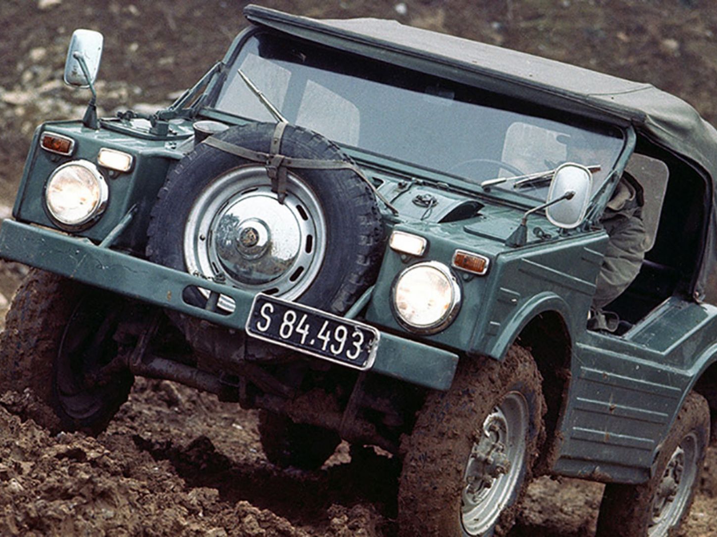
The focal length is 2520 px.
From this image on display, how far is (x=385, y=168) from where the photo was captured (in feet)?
33.1

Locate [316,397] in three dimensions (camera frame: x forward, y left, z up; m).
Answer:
(9.22, 0.15, -0.47)

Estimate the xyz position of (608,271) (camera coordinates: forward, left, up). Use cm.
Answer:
(1132, -113, -1)

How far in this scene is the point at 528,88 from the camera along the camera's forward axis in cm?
1029

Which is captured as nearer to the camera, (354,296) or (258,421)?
(354,296)

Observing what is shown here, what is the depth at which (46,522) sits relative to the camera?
7.25 metres

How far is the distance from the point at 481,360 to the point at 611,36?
71.1 feet

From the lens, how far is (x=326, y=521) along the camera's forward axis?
9.45 m

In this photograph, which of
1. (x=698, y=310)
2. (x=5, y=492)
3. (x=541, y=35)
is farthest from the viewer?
(x=541, y=35)

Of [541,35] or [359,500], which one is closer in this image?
[359,500]

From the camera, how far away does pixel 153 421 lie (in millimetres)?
13312

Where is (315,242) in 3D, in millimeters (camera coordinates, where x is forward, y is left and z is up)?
(8631, 148, 88)

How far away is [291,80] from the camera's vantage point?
35.3 feet

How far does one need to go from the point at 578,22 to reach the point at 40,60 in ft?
21.6

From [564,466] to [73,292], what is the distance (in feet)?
7.08

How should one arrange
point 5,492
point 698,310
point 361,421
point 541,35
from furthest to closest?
point 541,35
point 698,310
point 361,421
point 5,492

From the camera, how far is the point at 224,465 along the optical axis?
1152 cm

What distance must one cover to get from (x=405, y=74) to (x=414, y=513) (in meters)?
2.57

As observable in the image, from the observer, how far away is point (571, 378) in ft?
32.4

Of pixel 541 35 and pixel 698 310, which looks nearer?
pixel 698 310

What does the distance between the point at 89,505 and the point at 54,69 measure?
20.4 m

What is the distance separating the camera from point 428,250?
836 cm

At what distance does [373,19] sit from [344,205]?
163 inches
